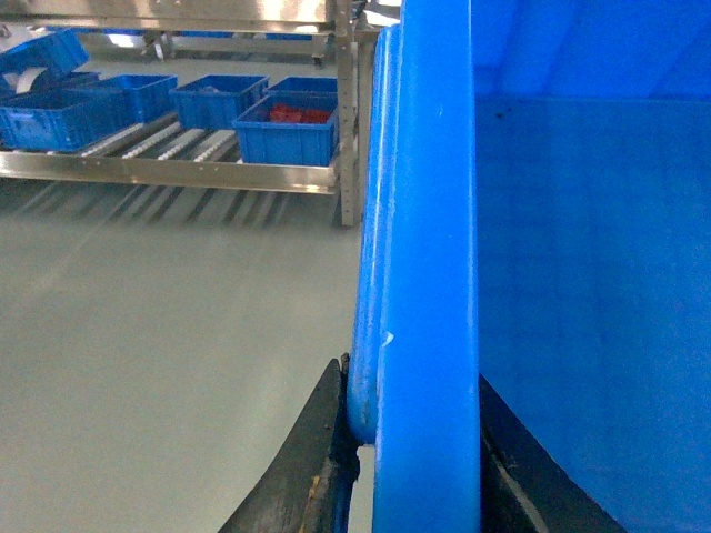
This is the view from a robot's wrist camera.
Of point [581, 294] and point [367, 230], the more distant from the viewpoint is point [581, 294].
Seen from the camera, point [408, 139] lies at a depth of 8.3 cm.
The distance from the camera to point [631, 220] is 25.1 cm.
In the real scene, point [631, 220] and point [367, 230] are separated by 22.4 cm, point to point.
